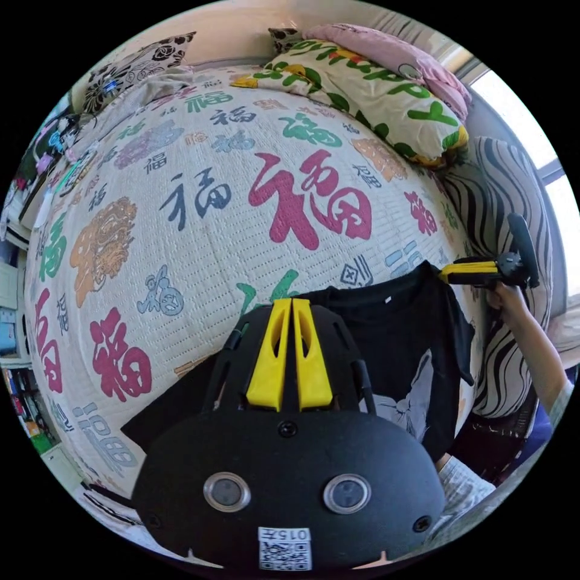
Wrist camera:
From this vantage point, how far off is point x=262, y=228 in inches? Reply in plain English. -> In this image, the depth of point x=262, y=228 is roughly 8.1 inches.
Between point x=262, y=228 and point x=349, y=200, how far is it in inches? Reply in plain English. -> The segment joining point x=349, y=200 and point x=262, y=228 has a length of 6.3 inches.
Need to know how much deeper point x=412, y=189 is than point x=382, y=249. Give it in inches. Reply in plain English. -> The range offset of point x=412, y=189 beyond point x=382, y=249 is 3.0 inches.
If I'm looking through this camera, how far away is point x=203, y=212 in inches? Reply in plain English. -> Point x=203, y=212 sits 7.5 inches from the camera.
So how far away from us is point x=349, y=200 in this picture in inches? Reply in plain English. -> Looking through the camera, point x=349, y=200 is about 9.9 inches away.
Depth reading at point x=313, y=245 in inches? Reply in plain English. -> Along the camera's viewing axis, point x=313, y=245 is 8.6 inches out.
Estimate the distance between the camera and point x=360, y=296. Give it in inches. Reply in plain English. -> Relative to the camera, point x=360, y=296 sits at a depth of 8.6 inches.
Any idea how far point x=313, y=245 is from point x=203, y=212 in inches? Reply in plain English. -> A string stretched from point x=313, y=245 to point x=203, y=212 would measure 6.0 inches.
